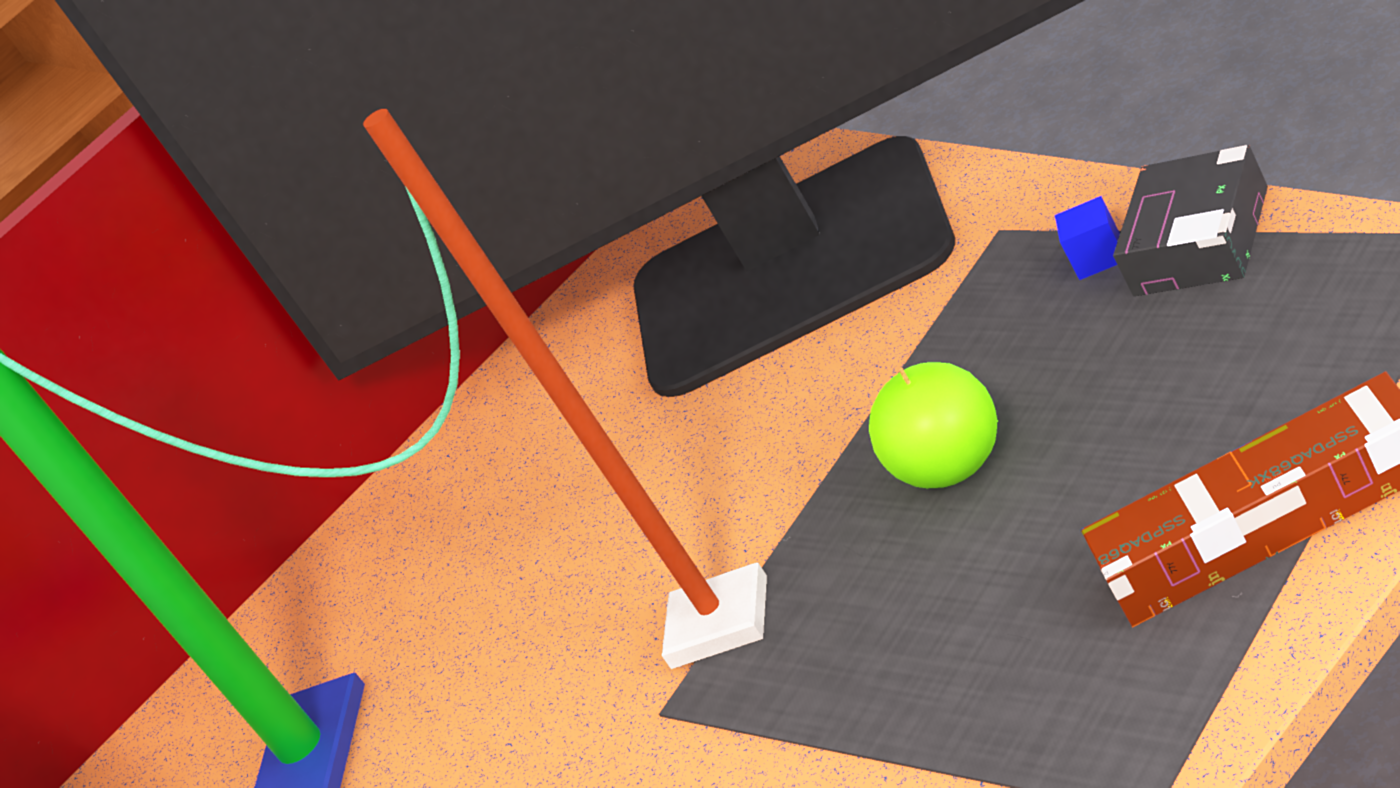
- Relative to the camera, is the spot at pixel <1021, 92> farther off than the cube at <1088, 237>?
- Yes.
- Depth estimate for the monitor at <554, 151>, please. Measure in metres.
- About 1.58 m.
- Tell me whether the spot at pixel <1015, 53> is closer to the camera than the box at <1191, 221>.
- No.
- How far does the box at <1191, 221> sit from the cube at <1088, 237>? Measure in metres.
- About 0.07 m.
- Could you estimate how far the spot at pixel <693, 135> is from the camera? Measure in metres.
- About 1.58 m.
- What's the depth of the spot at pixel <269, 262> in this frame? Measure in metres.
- About 1.60 m.
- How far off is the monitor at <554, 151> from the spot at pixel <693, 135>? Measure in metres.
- About 0.09 m.
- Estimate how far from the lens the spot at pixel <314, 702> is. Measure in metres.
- About 1.50 m.
